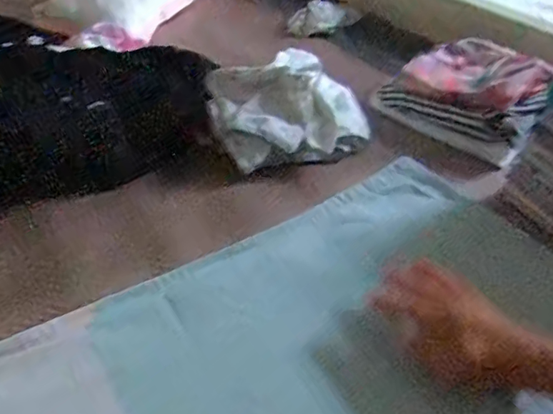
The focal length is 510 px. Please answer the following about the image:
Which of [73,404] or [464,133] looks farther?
[464,133]

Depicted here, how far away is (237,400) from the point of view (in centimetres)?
46.1

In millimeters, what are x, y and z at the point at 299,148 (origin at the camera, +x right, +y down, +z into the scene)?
(31, -79, 697)

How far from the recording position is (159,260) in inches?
23.98

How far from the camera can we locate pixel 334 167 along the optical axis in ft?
2.345

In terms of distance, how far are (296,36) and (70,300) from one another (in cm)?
73.1

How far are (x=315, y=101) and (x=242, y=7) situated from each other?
2.479ft

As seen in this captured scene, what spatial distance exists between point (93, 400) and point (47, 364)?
2.41 inches

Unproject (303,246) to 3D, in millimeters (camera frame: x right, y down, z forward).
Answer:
(32, 48, 613)

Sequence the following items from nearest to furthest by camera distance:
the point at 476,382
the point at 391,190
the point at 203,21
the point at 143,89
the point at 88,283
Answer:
the point at 476,382
the point at 88,283
the point at 391,190
the point at 143,89
the point at 203,21

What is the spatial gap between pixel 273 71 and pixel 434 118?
252 millimetres

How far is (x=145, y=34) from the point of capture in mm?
1031

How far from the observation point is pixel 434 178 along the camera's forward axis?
26.55 inches

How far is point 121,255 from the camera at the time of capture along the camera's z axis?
1.999 feet

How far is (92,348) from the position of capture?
1.586 feet

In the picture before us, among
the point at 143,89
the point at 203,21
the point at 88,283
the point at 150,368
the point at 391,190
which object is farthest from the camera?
the point at 203,21

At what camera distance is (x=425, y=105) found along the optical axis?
77.6cm

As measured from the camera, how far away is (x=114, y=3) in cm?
101.8

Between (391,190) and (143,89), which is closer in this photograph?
(391,190)

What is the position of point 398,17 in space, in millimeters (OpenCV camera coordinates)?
(279, -434, 1168)

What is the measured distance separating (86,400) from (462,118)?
23.10 inches

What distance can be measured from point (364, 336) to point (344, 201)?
0.720 ft

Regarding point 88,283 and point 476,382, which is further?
point 88,283
